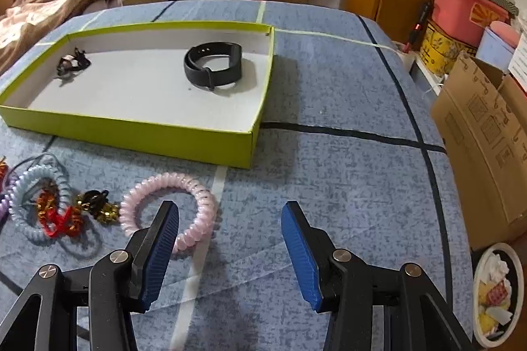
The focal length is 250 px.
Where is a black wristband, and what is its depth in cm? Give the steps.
Pixel: (199, 76)
Opposite edges: (183, 66), (241, 66)
Size in the image = 241 - 183 = 58 px
True size ≈ 5.0 cm
Depth = focal length · true size / size in the image = 250 · 5.0 / 58 = 21.6 cm
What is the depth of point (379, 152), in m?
0.158
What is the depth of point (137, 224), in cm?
13.6
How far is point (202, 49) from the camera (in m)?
0.235
